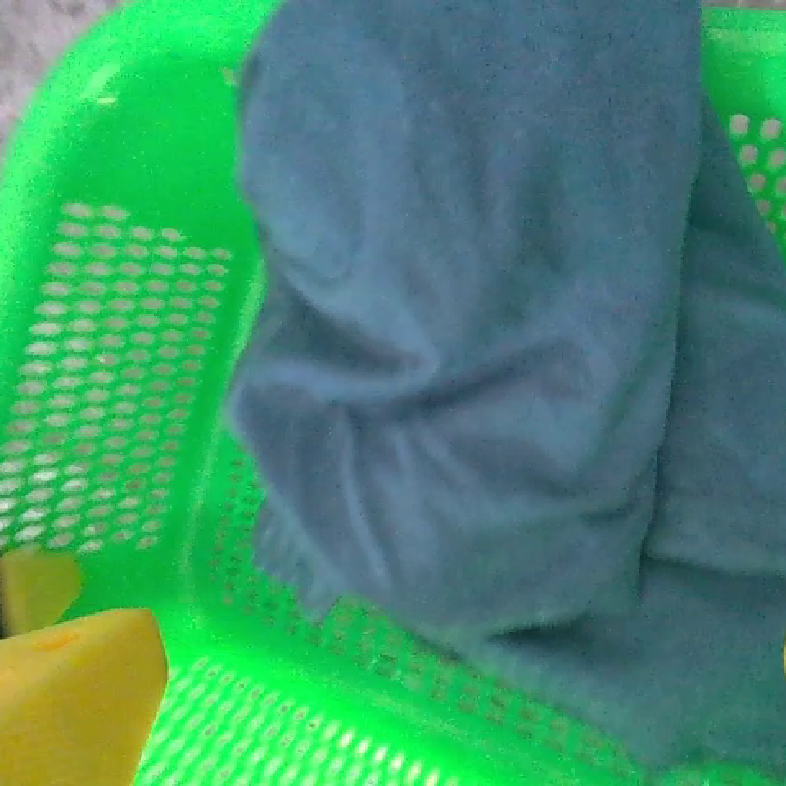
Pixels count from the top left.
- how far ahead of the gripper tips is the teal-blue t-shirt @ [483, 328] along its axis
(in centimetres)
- Approximately 9cm.
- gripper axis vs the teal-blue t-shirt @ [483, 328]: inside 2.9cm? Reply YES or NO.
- YES.
